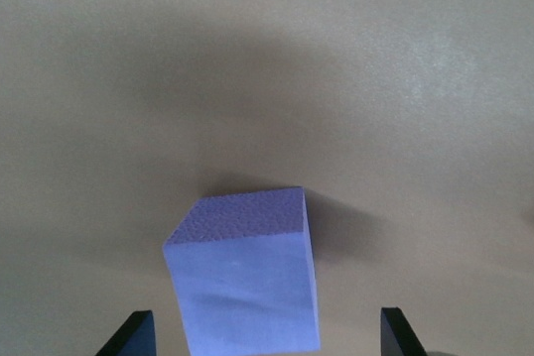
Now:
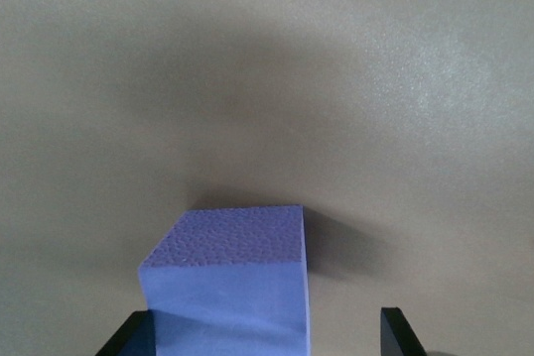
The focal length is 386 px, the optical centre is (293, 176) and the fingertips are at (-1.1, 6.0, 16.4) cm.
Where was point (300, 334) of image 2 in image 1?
[307, 298]
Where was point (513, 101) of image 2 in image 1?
[498, 89]
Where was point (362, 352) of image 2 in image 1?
[365, 324]
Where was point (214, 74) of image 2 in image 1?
[228, 74]
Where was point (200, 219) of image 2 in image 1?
[213, 204]
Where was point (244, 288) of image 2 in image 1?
[257, 259]
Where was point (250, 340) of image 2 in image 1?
[263, 305]
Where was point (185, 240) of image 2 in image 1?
[200, 221]
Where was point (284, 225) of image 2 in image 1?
[287, 204]
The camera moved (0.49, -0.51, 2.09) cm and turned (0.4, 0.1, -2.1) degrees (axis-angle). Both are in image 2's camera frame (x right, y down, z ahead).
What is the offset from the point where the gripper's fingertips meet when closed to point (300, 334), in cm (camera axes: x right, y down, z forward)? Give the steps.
In image 1: (307, 298)
Lens distortion: small
Corrected for the turn = (307, 298) rotated by (-0.4, -0.1, 2.1) degrees = (302, 301)
Disparity in y = 301 - 334 = -33 px
Pixels from centre = 301 - 176 = 125 px
Depth = (focal length · move down - pixels from centre · move ahead) / disparity = (386 · (-0.51) - 125 · 2.09) / (-33) = (-196.86 - 261.25) / (-33) = -458.11 / (-33) = 13.9 cm
Right of the camera = (x - centre x) · depth / focal length = (300 - 293) · 13.9 / 386 = 0.3 cm
Down from the camera = (y - centre y) · depth / focal length = (334 - 176) · 13.9 / 386 = 5.7 cm
From the fingertips = (right, down, depth) - fingertips = (0.3, 5.7, 13.9) - (-1.1, 6.0, 16.4) = (1.4, -0.3, -2.5) cm
If I closed now, would that point be between the fingertips? yes
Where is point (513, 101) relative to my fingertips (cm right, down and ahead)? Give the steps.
In image 1: (498, 89)
Lens distortion: small, but there's too little parallax to triangulate reliably
Depth ≈ 17.4 cm
Right of the camera ≈ 10.1 cm
Down from the camera ≈ -3.4 cm
From the fingertips = (right, down, depth) - fingertips = (10.1, -3.4, 17.4) - (-1.1, 6.0, 16.4) = (11.2, -9.4, 1.0) cm
If I closed now, would that point be between the fingertips? no
